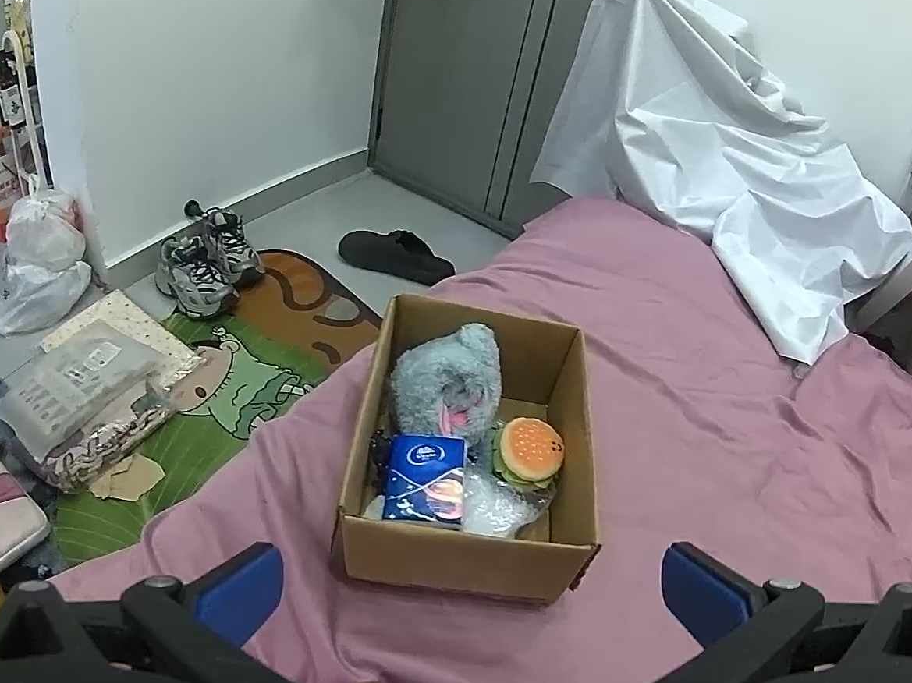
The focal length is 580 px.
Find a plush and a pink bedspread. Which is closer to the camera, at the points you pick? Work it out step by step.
Plush: at (448, 383), depth ≈ 41.7 cm
Pink bedspread: at (846, 478), depth ≈ 50.9 cm
Comparison: 41.7 < 50.9
Closer: plush
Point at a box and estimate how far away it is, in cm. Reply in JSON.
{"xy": [539, 565], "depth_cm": 33.6}
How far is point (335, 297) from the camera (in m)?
1.247
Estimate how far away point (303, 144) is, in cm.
142.9
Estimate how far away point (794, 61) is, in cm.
88.1
